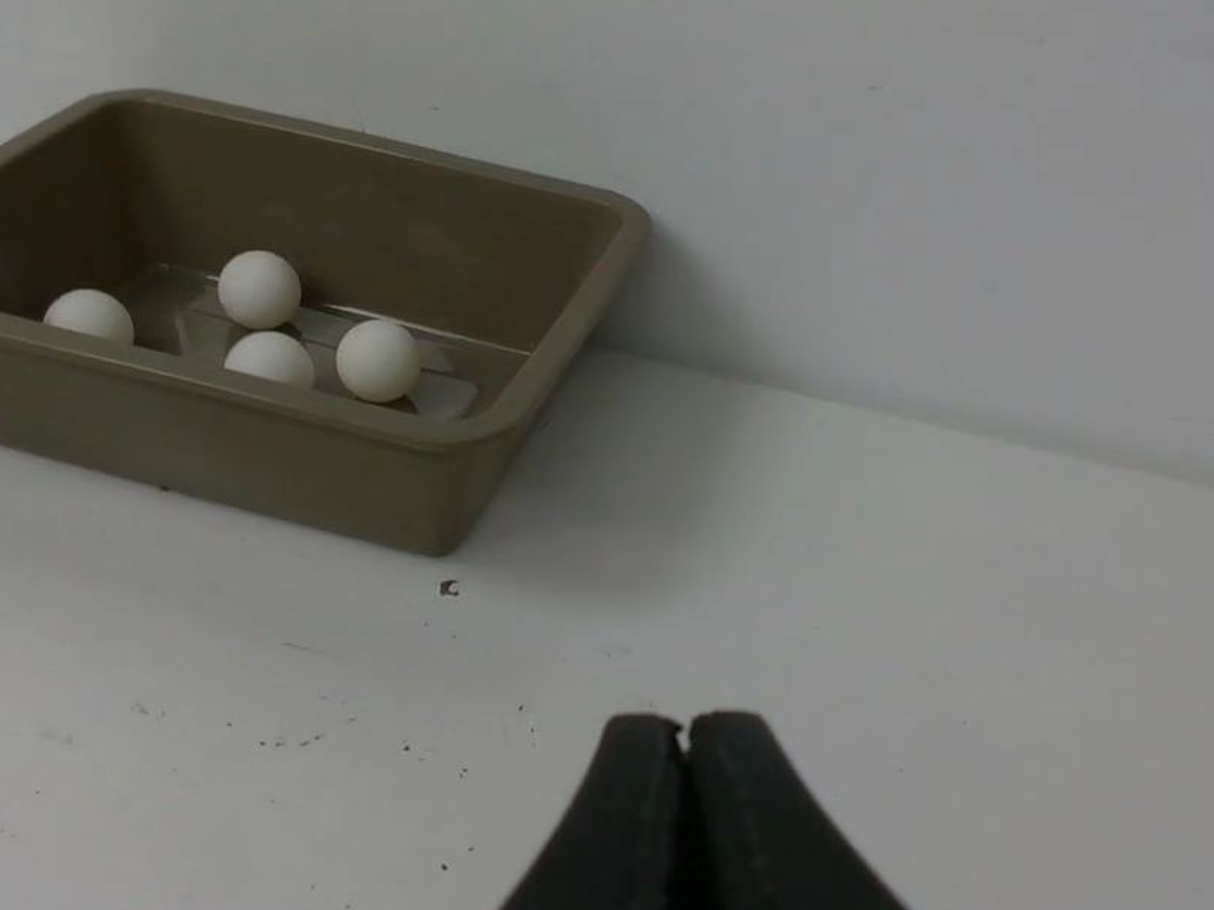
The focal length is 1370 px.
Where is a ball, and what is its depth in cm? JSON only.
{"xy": [260, 290], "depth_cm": 67.9}
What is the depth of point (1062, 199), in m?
0.619
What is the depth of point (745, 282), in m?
0.688
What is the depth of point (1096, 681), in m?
0.560
